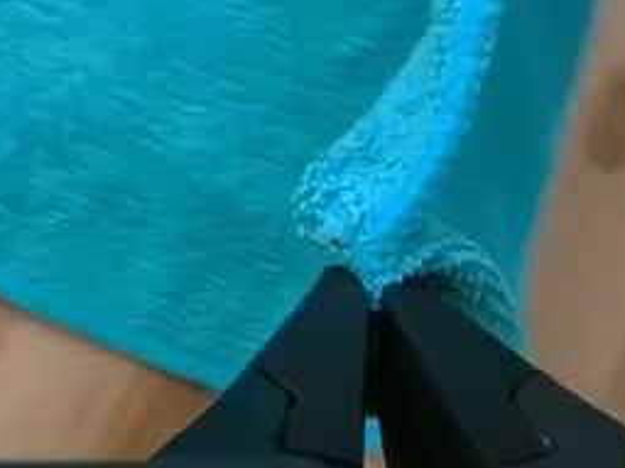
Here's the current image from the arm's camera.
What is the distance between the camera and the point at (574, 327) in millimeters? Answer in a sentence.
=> In this image, the depth of the point at (574, 327) is roughly 208 mm.
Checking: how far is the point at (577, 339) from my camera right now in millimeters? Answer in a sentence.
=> From the lens, the point at (577, 339) is about 207 mm away.
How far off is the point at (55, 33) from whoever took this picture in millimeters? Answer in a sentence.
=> The estimated depth of the point at (55, 33) from the camera is 180 mm.
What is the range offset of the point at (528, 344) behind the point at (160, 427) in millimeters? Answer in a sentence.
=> The distance from the camera to the point at (528, 344) exceeds that to the point at (160, 427) by 30 mm.
